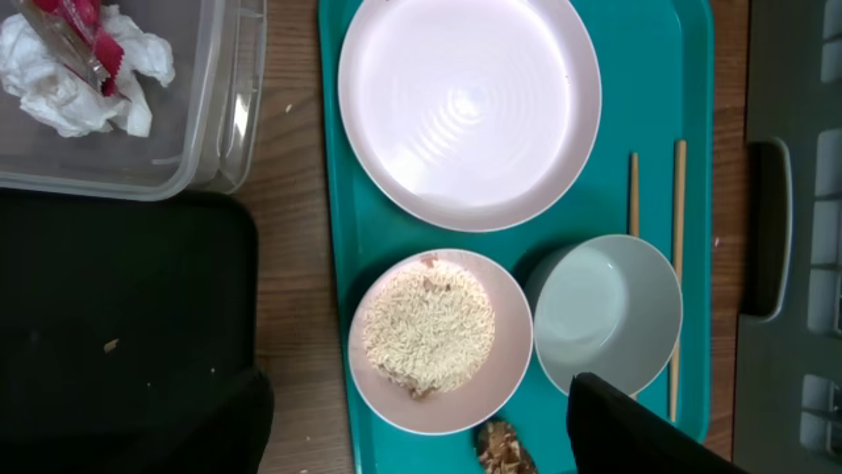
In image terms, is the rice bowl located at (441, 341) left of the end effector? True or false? False.
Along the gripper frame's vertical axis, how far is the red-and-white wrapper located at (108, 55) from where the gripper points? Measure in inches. Up by 2.4in.
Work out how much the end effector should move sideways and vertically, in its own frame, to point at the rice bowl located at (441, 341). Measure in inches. Right by 0.6in, then down by 4.9in.
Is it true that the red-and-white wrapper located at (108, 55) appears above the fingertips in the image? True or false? True.
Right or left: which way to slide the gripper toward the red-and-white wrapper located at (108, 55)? Left.
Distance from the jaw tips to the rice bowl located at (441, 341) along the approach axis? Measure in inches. Roughly 6.6in.
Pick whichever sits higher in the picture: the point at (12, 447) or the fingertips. The fingertips.
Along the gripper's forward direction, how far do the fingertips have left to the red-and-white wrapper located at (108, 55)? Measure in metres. 0.137m.
